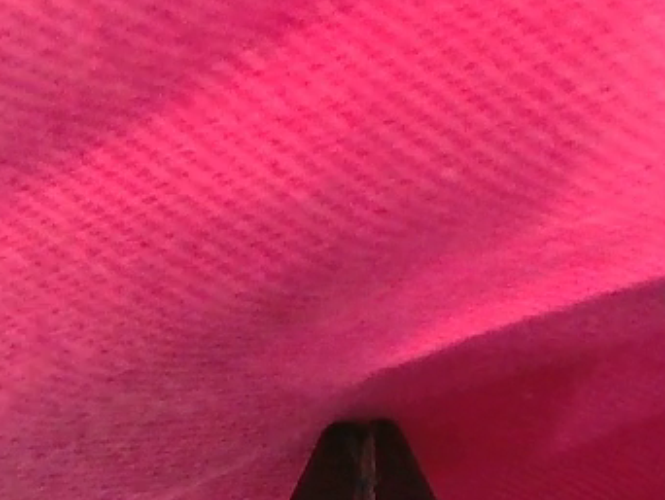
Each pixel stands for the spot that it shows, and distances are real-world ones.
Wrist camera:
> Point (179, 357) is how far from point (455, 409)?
36 mm
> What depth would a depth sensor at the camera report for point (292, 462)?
96 mm
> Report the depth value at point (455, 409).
94 mm
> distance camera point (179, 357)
76 mm
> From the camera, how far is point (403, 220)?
68 mm
